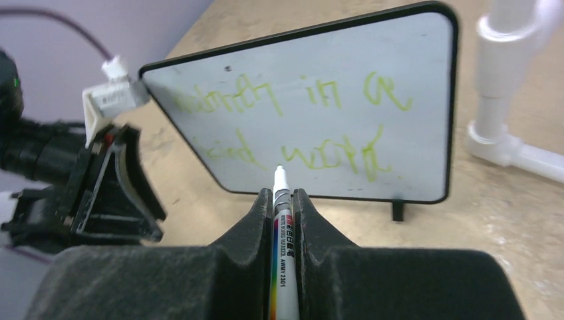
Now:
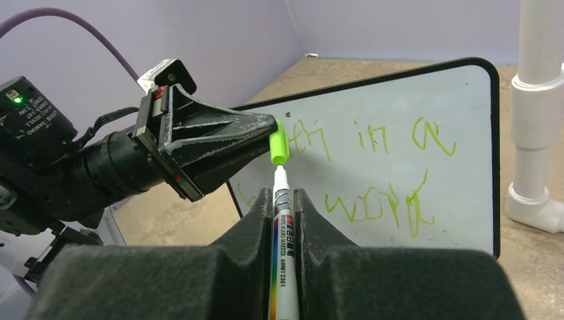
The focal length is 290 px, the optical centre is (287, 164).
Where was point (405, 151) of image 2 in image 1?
[358, 106]
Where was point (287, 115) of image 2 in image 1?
[228, 68]
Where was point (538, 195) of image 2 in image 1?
[495, 136]
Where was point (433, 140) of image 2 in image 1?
[387, 95]
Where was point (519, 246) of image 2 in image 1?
[472, 179]
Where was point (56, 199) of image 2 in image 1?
out of view
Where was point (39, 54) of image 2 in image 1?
out of view
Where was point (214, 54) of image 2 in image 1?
out of view
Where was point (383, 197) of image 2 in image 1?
[339, 148]
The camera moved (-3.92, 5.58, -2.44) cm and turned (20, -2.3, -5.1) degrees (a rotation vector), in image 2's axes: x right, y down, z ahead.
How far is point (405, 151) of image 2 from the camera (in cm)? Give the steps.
Match in image 1: (358, 106)
Lens distortion: small
Without the rotation = (358, 106) rotated by (-20, 2.3, 5.1) degrees = (371, 215)
Disparity in y = 215 - 151 = 64 px
Pixels from centre = 215 - 164 = 51 px
Depth = (focal length * move down - pixels from centre * move ahead) / disparity = (290 * 5.58 - 51 * (-2.44)) / 64 = (1618.2 - (-124.44)) / 64 = 1742.64 / 64 = 27.2 cm
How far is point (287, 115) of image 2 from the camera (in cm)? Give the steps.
Match in image 1: (228, 68)
Lens distortion: small
Without the rotation = (228, 68) rotated by (-20, 2.3, 5.1) degrees = (247, 169)
Disparity in y = 169 - 115 = 54 px
Pixels from centre = 169 - 164 = 5 px
Depth = (focal length * move down - pixels from centre * move ahead) / disparity = (290 * 5.58 - 5 * (-2.44)) / 54 = (1618.2 - (-12.2)) / 54 = 1630.4 / 54 = 30.2 cm
